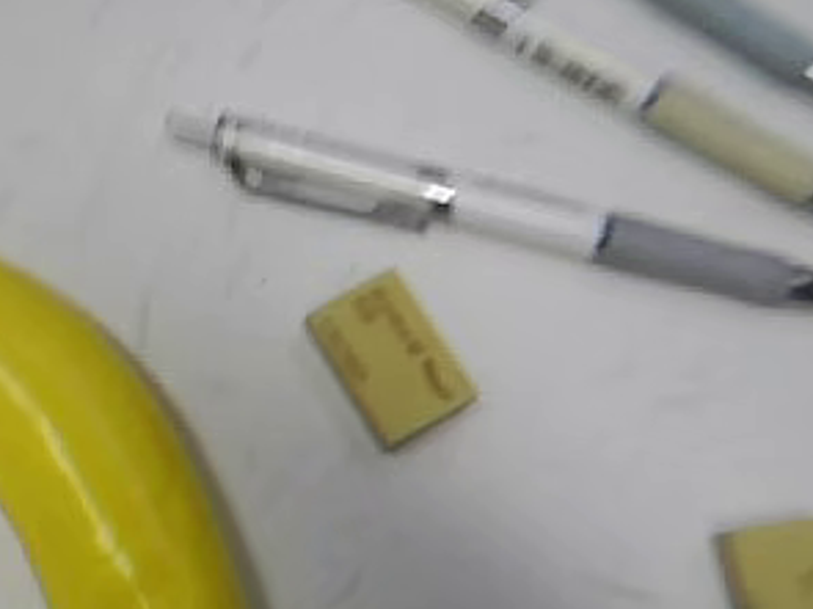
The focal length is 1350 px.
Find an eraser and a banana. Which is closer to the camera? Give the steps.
Eraser: pixel (378, 343), depth ~ 26.7 cm
Banana: pixel (48, 406), depth ~ 24.0 cm
Comparison: 24.0 < 26.7
Closer: banana
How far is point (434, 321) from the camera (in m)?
0.280
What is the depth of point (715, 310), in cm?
28.1
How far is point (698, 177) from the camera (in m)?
0.289
